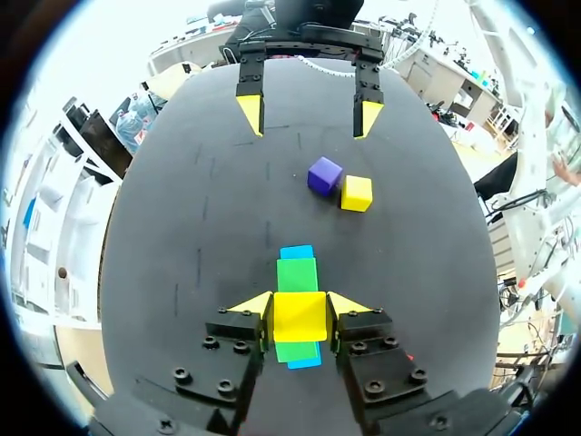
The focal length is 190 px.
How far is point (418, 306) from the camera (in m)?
0.18
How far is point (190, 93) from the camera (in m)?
0.36
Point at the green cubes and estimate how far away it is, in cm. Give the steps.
Pixel: (297, 273)
Edge pixels: (278, 276), (316, 274)
Apparent size = sqrt((316 - 278)**2 + (276 - 274)**2) = 38 px
Real size ~ 2.9 cm
Depth = focal length * real size / apparent size = 190 * 2.9 / 38 = 14.5 cm
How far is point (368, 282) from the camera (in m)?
0.20
